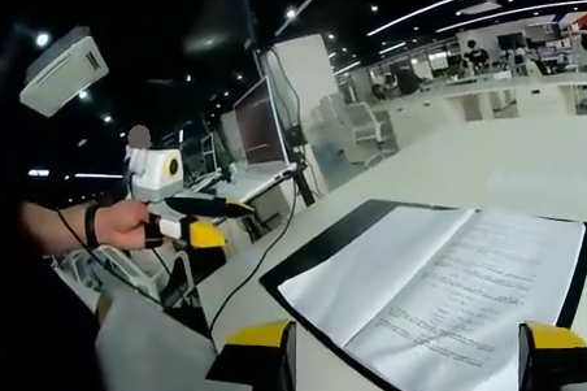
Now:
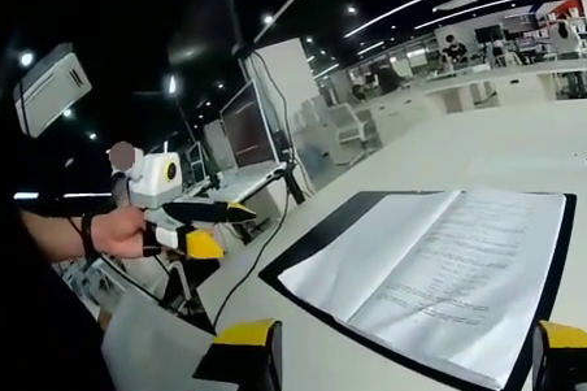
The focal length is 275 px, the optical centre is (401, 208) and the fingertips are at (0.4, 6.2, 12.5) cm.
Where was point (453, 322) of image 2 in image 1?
[455, 361]
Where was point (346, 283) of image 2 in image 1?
[346, 303]
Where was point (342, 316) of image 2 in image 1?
[339, 339]
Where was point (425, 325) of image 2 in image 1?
[425, 360]
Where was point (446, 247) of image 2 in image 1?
[454, 274]
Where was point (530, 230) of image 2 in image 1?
[546, 262]
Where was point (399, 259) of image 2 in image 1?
[404, 282]
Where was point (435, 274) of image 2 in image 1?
[441, 304]
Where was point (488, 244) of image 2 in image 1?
[501, 275]
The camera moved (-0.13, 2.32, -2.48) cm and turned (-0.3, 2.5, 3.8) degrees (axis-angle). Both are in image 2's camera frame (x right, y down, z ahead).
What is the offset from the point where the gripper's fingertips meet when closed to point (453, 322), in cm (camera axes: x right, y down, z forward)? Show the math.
In image 1: (455, 361)
Lens distortion: too large to triangulate
Depth by eye ≈ 24.0 cm
Right of the camera ≈ 5.0 cm
Down from the camera ≈ 10.7 cm
Offset = (right, down, depth) − fingertips = (5.0, 10.7, 24.0) − (0.4, 6.2, 12.5) = (4.6, 4.5, 11.5) cm
Between the fingers? no
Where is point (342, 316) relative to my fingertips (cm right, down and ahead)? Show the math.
In image 1: (339, 339)
Lens distortion: too large to triangulate
Depth by eye ≈ 30.2 cm
Right of the camera ≈ -7.0 cm
Down from the camera ≈ 12.7 cm
Offset = (right, down, depth) − fingertips = (-7.0, 12.7, 30.2) − (0.4, 6.2, 12.5) = (-7.4, 6.5, 17.7) cm
Between the fingers? no
